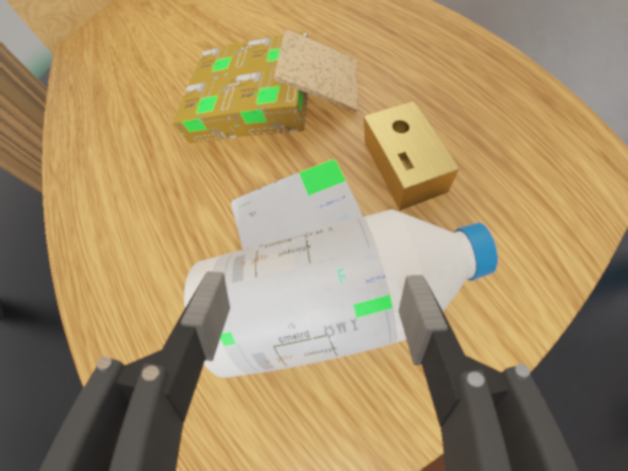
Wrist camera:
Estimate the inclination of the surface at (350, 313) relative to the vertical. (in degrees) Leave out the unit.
62
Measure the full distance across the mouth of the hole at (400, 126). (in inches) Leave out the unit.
0.5
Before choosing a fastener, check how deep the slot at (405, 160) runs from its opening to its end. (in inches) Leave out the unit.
0.4
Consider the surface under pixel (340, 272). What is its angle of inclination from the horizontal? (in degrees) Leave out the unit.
2
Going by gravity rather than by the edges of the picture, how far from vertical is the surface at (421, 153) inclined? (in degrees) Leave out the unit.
90
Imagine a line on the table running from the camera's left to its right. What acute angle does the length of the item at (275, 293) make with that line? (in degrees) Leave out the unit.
13
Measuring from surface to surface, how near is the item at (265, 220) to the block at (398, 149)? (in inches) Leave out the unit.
1.0
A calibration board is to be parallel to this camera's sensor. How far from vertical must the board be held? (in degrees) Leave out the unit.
68
